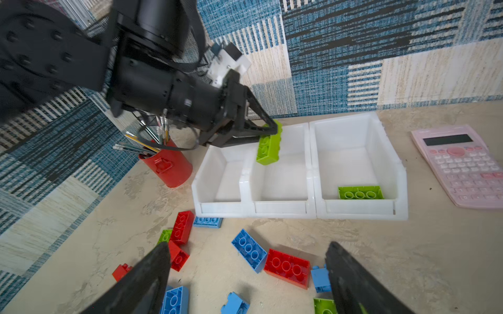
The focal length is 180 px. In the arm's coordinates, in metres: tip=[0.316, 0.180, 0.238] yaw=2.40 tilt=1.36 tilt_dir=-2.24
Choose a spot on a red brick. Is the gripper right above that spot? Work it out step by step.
Red brick: at (287, 267)
Where the gripper would land: below the picture
Error right in the picture ~ -0.006 m
Error up in the picture ~ 0.065 m
Picture right, in the arm's axes = (cos(yaw), sin(yaw)) = (cos(2.40), sin(2.40)) = (-0.737, 0.675)
Picture up, in the arm's axes = (-sin(yaw), cos(yaw)) = (-0.675, -0.737)
Move = error right * picture right + error up * picture up = -0.006 * (-0.737, 0.675) + 0.065 * (-0.675, -0.737) = (-0.039, -0.052) m
Goal = tip + move = (0.316, 0.180) + (-0.039, -0.052) = (0.277, 0.128) m
Length of the move = sqrt((-0.039)**2 + (-0.052)**2) = 0.065 m
Lined up (within 0.02 m)? 0.065 >= 0.02, so no
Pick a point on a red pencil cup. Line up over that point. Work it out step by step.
Red pencil cup: at (168, 168)
Where the gripper would land: below the picture
Error right in the picture ~ -0.268 m
Error up in the picture ~ 0.303 m
Picture right, in the arm's axes = (cos(yaw), sin(yaw)) = (cos(2.40), sin(2.40)) = (-0.737, 0.675)
Picture up, in the arm's axes = (-sin(yaw), cos(yaw)) = (-0.675, -0.737)
Move = error right * picture right + error up * picture up = -0.268 * (-0.737, 0.675) + 0.303 * (-0.675, -0.737) = (-0.007, -0.404) m
Goal = tip + move = (0.316, 0.180) + (-0.007, -0.404) = (0.309, -0.224) m
Length of the move = sqrt((-0.007)**2 + (-0.404)**2) = 0.404 m
Lined up already (within 0.02 m)? 0.404 >= 0.02, so no
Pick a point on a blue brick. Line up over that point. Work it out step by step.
Blue brick: at (249, 249)
Where the gripper would land: below the picture
Error right in the picture ~ -0.068 m
Error up in the picture ~ 0.101 m
Picture right, in the arm's axes = (cos(yaw), sin(yaw)) = (cos(2.40), sin(2.40)) = (-0.737, 0.675)
Picture up, in the arm's axes = (-sin(yaw), cos(yaw)) = (-0.675, -0.737)
Move = error right * picture right + error up * picture up = -0.068 * (-0.737, 0.675) + 0.101 * (-0.675, -0.737) = (-0.018, -0.120) m
Goal = tip + move = (0.316, 0.180) + (-0.018, -0.120) = (0.298, 0.060) m
Length of the move = sqrt((-0.018)**2 + (-0.120)**2) = 0.121 m
Lined up already (within 0.02 m)? 0.121 >= 0.02, so no
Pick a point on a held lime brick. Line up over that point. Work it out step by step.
Held lime brick: at (267, 148)
Where the gripper would land: below the picture
Error right in the picture ~ 0.010 m
Error up in the picture ~ 0.173 m
Picture right, in the arm's axes = (cos(yaw), sin(yaw)) = (cos(2.40), sin(2.40)) = (-0.737, 0.675)
Picture up, in the arm's axes = (-sin(yaw), cos(yaw)) = (-0.675, -0.737)
Move = error right * picture right + error up * picture up = 0.010 * (-0.737, 0.675) + 0.173 * (-0.675, -0.737) = (-0.124, -0.121) m
Goal = tip + move = (0.316, 0.180) + (-0.124, -0.121) = (0.192, 0.059) m
Length of the move = sqrt((-0.124)**2 + (-0.121)**2) = 0.173 m
Lined up already (within 0.02 m)? 0.173 >= 0.02, so no
